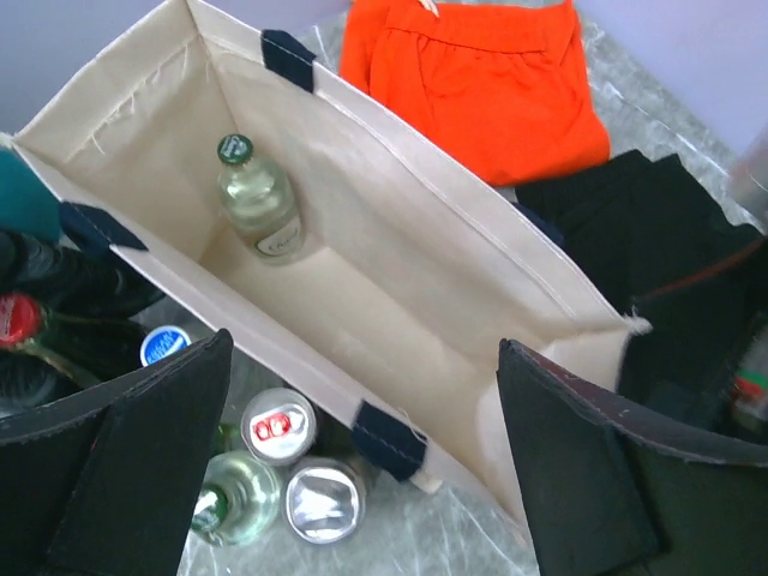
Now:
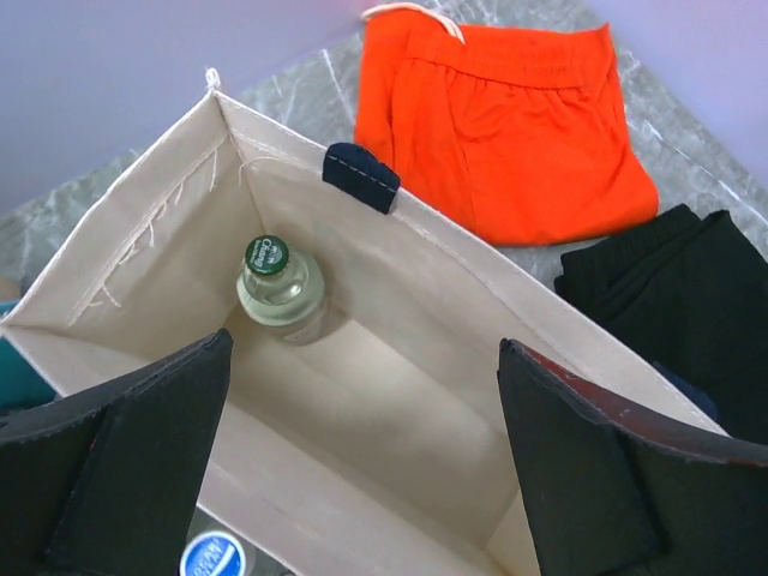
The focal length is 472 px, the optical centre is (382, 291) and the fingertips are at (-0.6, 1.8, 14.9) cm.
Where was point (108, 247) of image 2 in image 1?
[97, 106]
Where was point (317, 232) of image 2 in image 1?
[283, 144]
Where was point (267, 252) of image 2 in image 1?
[235, 145]
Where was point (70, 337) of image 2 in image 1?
[68, 178]
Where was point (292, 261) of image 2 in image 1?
[258, 159]
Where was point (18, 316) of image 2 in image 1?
[24, 138]
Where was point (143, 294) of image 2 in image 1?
[131, 163]
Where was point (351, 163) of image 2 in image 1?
[280, 44]
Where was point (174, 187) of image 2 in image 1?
[152, 70]
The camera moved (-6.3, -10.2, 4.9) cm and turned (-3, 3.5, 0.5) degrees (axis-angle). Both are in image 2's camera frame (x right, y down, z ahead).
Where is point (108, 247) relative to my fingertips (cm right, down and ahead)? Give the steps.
Match in image 1: (97, 106)
Lens distortion: small
With the camera's turn undone = (97, 106) rotated by (3, -3.5, -0.5) degrees = (47, 71)
Parallax in y = 71 - 247 = -176 px
Pixels from centre = 71 - 291 = -220 px
Depth = (focal length * move down - pixels from centre * move ahead) / parallax = (472 * (-10.2) - (-220) * 4.9) / (-176) = (-4814.4 - (-1078)) / (-176) = -3736.4 / (-176) = 21.2 cm
Right of the camera: about -12.5 cm
Down from the camera: about -2.0 cm
Offset = (right, down, depth) - fingertips = (-12.5, -2.0, 21.2) - (-0.6, 1.8, 14.9) = (-11.9, -3.8, 6.3) cm
Between the fingers? no
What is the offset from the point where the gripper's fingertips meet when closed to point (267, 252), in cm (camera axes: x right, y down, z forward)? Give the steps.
Match in image 1: (235, 145)
Lens distortion: small
With the camera's turn undone = (235, 145) rotated by (3, -3.5, -0.5) degrees = (198, 115)
Parallax in y = 115 - 252 = -137 px
Pixels from centre = 115 - 291 = -176 px
Depth = (focal length * move down - pixels from centre * move ahead) / parallax = (472 * (-10.2) - (-176) * 4.9) / (-137) = (-4814.4 - (-862.4)) / (-137) = -3952 / (-137) = 28.8 cm
Right of the camera = (x - centre x) * depth / focal length = (267 - 382) * 28.8 / 472 = -7.0 cm
Down from the camera = (y - centre y) * depth / focal length = (252 - 291) * 28.8 / 472 = -2.4 cm
Offset = (right, down, depth) - fingertips = (-7.0, -2.4, 28.8) - (-0.6, 1.8, 14.9) = (-6.4, -4.2, 13.9) cm
Between the fingers? no
